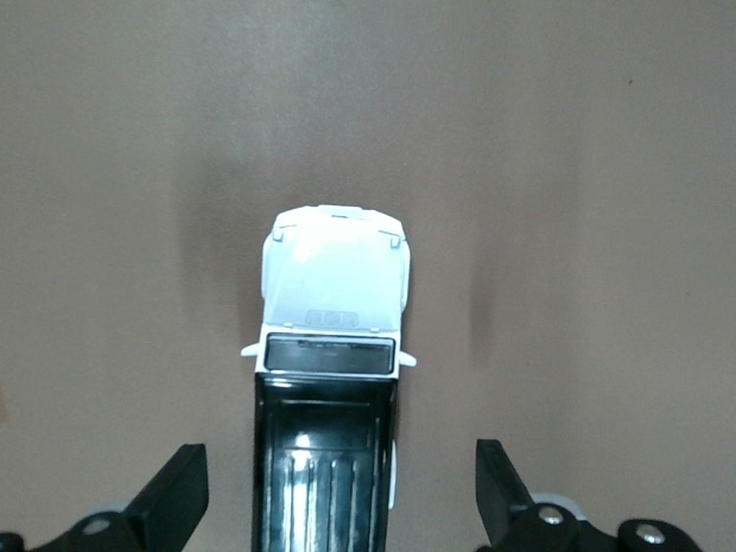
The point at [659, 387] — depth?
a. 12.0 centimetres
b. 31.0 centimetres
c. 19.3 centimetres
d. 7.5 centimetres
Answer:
c
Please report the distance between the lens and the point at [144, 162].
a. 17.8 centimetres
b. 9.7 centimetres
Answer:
a
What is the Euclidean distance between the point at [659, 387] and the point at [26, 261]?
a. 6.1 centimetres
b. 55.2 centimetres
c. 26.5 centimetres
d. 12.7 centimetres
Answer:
c
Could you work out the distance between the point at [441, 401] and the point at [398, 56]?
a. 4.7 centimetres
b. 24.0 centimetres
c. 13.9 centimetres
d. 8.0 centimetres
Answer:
c
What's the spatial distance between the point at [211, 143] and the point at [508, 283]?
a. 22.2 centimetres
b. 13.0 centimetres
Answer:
b
